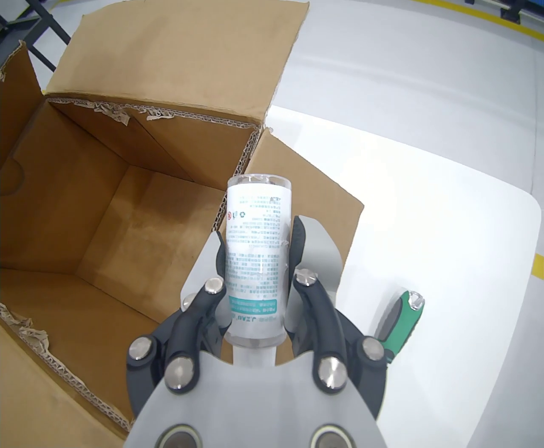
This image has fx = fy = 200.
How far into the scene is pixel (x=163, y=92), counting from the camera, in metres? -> 0.175 m, roughly.
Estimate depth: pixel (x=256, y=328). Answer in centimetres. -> Approximately 10.3 cm.
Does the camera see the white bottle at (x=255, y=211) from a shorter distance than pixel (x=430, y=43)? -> Yep
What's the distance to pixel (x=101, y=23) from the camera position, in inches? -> Roughly 8.7 in.
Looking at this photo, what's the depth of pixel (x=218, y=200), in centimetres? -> Roughly 31.7 cm.
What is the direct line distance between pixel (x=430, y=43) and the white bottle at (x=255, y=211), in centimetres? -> approx 174.9 cm
